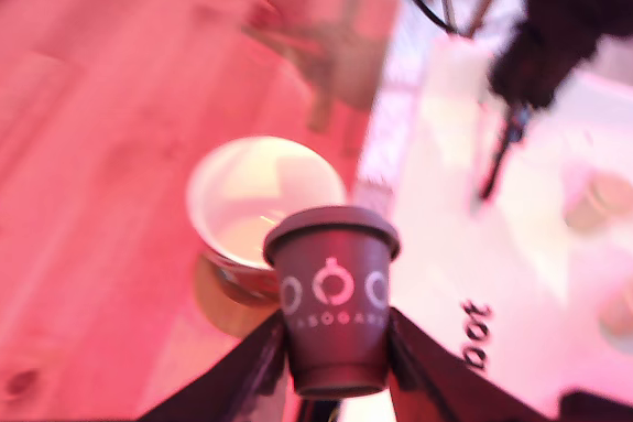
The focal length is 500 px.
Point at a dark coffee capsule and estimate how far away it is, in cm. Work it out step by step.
Position in the image: (334, 296)
Edge pixels: (331, 207), (331, 398)
Size in the image = 398 - 207 = 191 px
Physical size ~ 4.1 cm
Depth = focal length * physical size / size in the image = 500 * 4.1 / 191 = 10.7 cm
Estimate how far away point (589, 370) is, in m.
0.32
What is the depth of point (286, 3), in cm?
47.0
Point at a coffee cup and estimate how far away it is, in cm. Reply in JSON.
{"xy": [262, 203], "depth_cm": 31.5}
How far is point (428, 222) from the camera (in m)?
0.36
